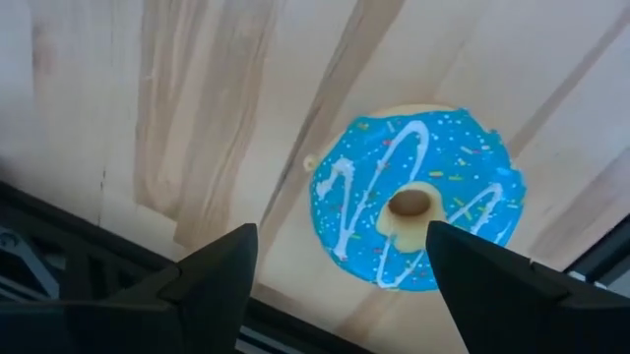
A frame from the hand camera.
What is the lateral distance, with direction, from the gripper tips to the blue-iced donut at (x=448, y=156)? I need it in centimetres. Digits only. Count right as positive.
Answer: +3.4
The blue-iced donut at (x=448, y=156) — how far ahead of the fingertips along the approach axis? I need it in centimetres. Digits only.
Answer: 0.8
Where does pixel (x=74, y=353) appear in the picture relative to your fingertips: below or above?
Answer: below
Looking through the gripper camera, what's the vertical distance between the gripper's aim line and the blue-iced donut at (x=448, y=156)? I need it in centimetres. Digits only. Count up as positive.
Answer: +2.6
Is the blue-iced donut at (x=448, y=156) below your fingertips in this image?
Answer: no
